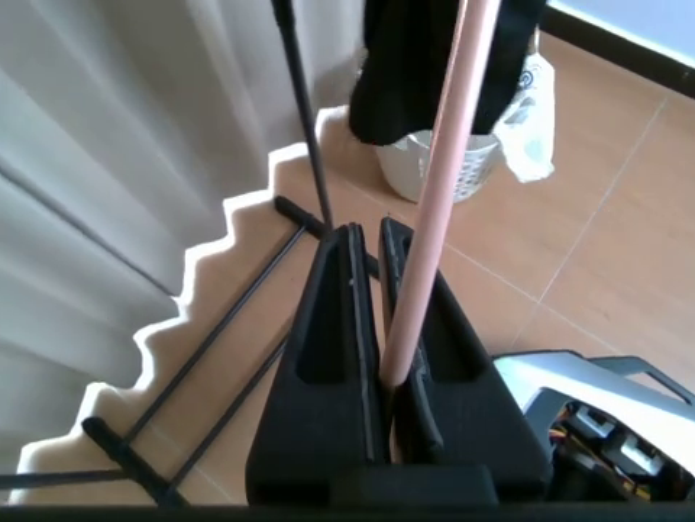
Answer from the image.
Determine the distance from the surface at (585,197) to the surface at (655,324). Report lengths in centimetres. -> 38.1 centimetres
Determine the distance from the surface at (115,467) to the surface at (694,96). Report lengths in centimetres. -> 194.1 centimetres
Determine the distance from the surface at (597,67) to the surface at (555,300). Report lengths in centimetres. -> 81.1 centimetres
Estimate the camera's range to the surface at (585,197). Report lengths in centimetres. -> 135.8 centimetres
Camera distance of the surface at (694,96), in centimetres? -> 146.7 centimetres
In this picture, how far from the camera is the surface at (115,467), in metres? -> 1.145 metres
